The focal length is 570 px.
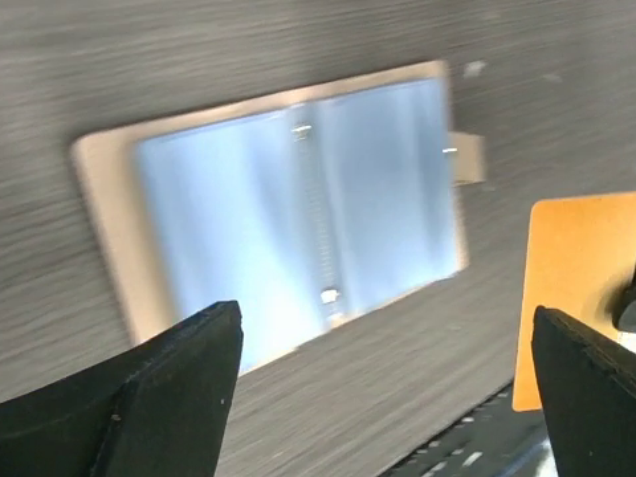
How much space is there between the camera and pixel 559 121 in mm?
320

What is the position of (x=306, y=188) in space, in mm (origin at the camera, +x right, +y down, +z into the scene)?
(-4, -20, 234)

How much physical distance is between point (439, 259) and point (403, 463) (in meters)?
0.118

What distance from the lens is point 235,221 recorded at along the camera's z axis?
221 millimetres

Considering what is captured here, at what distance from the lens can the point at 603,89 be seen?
1.108 feet

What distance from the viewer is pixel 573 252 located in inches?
6.44

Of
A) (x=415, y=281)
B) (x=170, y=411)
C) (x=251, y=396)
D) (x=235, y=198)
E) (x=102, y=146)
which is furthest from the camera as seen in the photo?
(x=415, y=281)

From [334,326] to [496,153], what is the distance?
12.8cm

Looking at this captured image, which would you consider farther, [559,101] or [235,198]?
[559,101]

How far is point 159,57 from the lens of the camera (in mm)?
199

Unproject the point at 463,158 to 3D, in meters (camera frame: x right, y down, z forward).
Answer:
(0.069, -0.038, 0.263)

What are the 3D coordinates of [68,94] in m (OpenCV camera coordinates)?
(-0.076, -0.044, 0.188)

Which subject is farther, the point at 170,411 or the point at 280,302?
the point at 280,302

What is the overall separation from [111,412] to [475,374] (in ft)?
0.897

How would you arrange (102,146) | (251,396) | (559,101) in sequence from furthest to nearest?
(559,101) → (251,396) → (102,146)

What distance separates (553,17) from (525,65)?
34 millimetres

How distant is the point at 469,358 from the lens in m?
0.319

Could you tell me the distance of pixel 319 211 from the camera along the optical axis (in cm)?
23.9

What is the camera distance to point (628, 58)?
0.347 m

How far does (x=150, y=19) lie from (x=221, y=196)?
6.3 centimetres

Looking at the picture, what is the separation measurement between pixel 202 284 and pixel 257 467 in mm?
93

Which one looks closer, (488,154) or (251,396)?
(251,396)

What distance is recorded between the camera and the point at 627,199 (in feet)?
0.512
